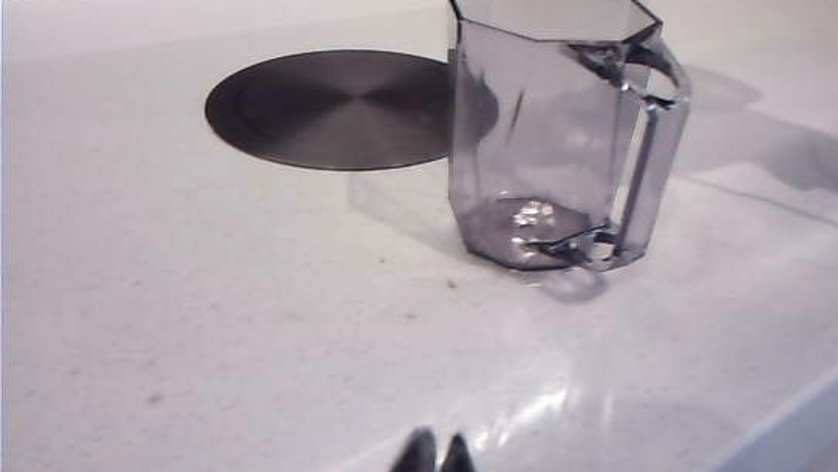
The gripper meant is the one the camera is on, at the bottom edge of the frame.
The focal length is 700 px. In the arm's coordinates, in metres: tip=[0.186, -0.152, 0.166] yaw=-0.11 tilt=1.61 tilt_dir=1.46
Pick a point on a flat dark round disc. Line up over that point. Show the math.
Flat dark round disc: at (333, 106)
Where the gripper would land: below the picture
Error right in the picture ≈ -0.093 m
Error up in the picture ≈ 0.317 m
Picture right, in the arm's axes = (cos(yaw), sin(yaw)) = (cos(-0.11), sin(-0.11)) = (0.994, -0.110)
Picture up, in the arm's axes = (-sin(yaw), cos(yaw)) = (0.110, 0.994)
Move = error right * picture right + error up * picture up = -0.093 * (0.994, -0.110) + 0.317 * (0.110, 0.994) = (-0.058, 0.325) m
New position = tip + move = (0.186, -0.152) + (-0.058, 0.325) = (0.128, 0.173) m
Distance to move = sqrt((-0.058)^2 + 0.325^2) = 0.330 m
Already lined up (within 0.02 m)? 0.330 >= 0.02, so no
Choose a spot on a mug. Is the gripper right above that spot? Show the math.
Mug: at (563, 121)
Where the gripper would land: below the picture
Error right in the picture ≈ 0.028 m
Error up in the picture ≈ 0.166 m
Picture right, in the arm's axes = (cos(yaw), sin(yaw)) = (cos(-0.11), sin(-0.11)) = (0.994, -0.110)
Picture up, in the arm's axes = (-sin(yaw), cos(yaw)) = (0.110, 0.994)
Move = error right * picture right + error up * picture up = 0.028 * (0.994, -0.110) + 0.166 * (0.110, 0.994) = (0.046, 0.162) m
New position = tip + move = (0.186, -0.152) + (0.046, 0.162) = (0.232, 0.010) m
Distance to move = sqrt(0.046^2 + 0.162^2) = 0.168 m
Lined up (within 0.02 m)? 0.168 >= 0.02, so no
